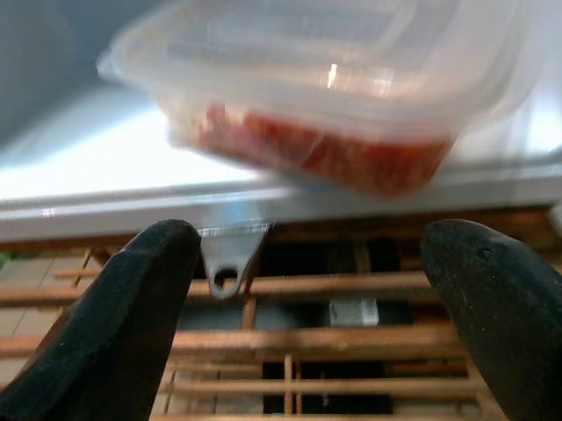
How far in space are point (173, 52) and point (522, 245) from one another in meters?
0.164

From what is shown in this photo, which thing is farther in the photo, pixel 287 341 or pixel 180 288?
pixel 287 341

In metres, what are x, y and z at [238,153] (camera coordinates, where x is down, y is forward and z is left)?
(-0.028, 0.179, 0.023)

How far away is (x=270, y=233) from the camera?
0.196 meters

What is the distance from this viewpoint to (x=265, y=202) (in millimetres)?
178

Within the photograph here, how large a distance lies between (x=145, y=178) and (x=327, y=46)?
11.4 cm

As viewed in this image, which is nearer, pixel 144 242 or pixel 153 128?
pixel 144 242

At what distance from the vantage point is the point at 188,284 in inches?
3.79

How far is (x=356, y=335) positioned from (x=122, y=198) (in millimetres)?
139

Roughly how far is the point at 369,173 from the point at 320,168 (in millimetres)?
22

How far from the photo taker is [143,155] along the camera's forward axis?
0.204m

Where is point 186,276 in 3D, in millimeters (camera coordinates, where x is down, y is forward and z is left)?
(18, 93, 25)

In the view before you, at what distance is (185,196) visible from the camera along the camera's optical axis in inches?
7.32

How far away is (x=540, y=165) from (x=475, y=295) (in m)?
0.109

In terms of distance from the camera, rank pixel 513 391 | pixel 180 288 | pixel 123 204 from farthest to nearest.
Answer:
pixel 123 204, pixel 180 288, pixel 513 391

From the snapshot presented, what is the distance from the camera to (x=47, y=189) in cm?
19.8

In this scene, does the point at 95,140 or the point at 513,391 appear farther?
the point at 95,140

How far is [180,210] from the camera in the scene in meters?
0.188

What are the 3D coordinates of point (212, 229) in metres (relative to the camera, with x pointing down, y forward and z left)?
(0.012, 0.197, 0.039)

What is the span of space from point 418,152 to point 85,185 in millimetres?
173

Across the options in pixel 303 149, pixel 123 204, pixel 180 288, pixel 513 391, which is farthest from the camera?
pixel 123 204

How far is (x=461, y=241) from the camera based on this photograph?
81 mm

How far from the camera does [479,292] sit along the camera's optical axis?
0.074 metres
